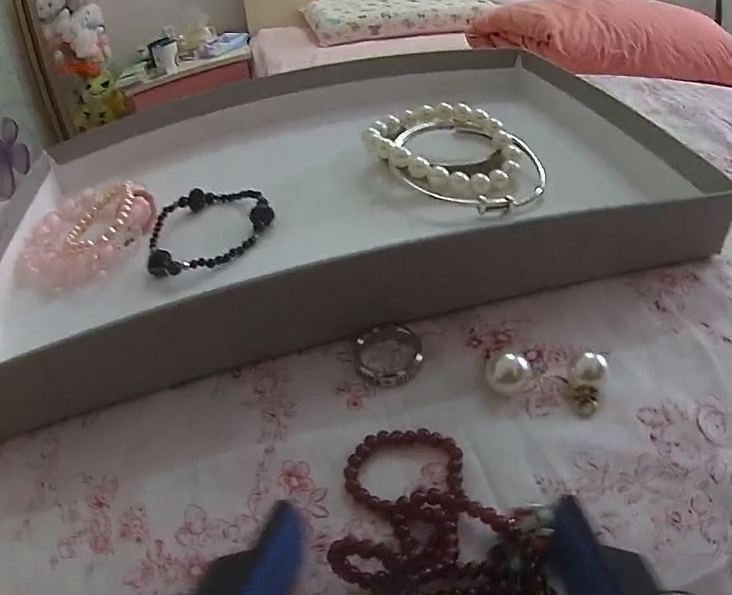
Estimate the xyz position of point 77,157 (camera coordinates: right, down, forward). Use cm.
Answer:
(-18.8, -9.8, 28.4)

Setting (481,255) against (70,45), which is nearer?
(481,255)

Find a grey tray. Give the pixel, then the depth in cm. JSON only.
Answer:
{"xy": [348, 274], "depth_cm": 14.5}

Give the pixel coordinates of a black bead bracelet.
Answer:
[212, 232]

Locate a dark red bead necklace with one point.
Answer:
(455, 574)

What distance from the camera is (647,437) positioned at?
0.413ft

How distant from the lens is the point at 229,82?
1.69 meters

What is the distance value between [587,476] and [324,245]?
13.3cm

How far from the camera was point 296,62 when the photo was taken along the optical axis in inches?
57.13

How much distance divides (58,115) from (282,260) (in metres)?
2.19

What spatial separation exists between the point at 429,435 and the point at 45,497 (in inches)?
4.97

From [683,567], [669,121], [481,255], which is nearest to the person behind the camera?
[683,567]

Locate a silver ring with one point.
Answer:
(389, 356)

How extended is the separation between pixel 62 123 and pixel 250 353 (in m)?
2.23

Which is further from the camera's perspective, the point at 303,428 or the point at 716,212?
the point at 716,212

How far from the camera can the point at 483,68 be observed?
0.32 metres

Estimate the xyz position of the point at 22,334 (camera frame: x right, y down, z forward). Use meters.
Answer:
(-0.157, 0.009, 0.191)

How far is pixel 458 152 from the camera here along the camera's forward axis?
0.838 ft

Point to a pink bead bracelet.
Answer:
(89, 232)

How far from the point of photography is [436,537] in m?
0.11

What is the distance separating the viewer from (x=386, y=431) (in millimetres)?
136

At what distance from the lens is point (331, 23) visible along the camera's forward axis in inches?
60.28
